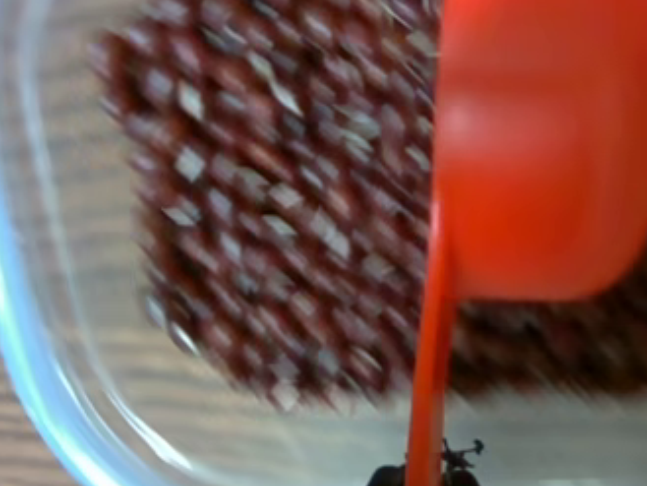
1. Is the spot at pixel (172,239) more in the foreground than the spot at pixel (87,32)?
Yes.
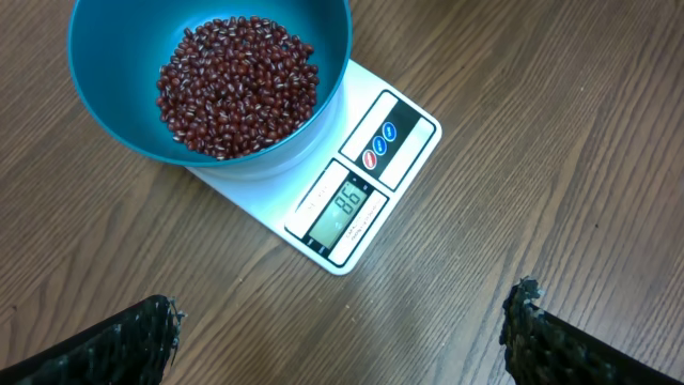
2. Is the spot at pixel (643,113) more in the foreground than the spot at pixel (197,314)?
No.
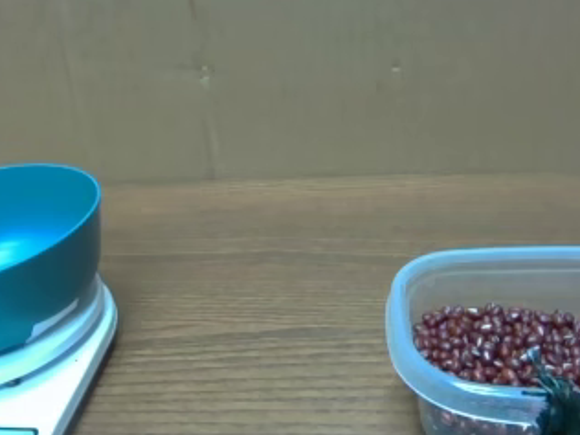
3. Is the spot at pixel (278,120) more in the foreground than the spot at pixel (263,344)?
No.
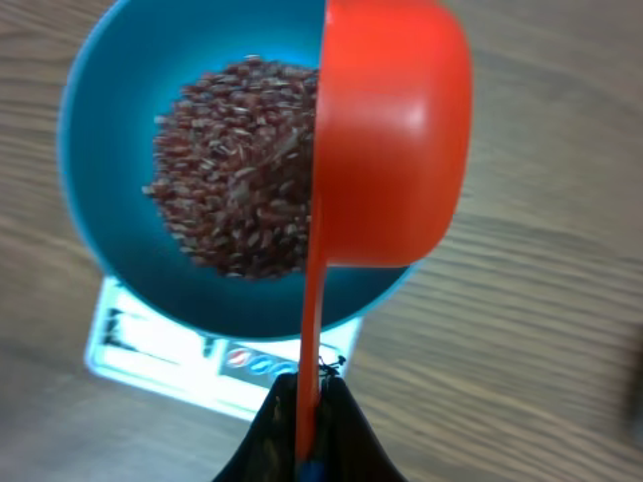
4. Is the spot at pixel (472,149) more in the foreground than the spot at pixel (265,299)?
No.
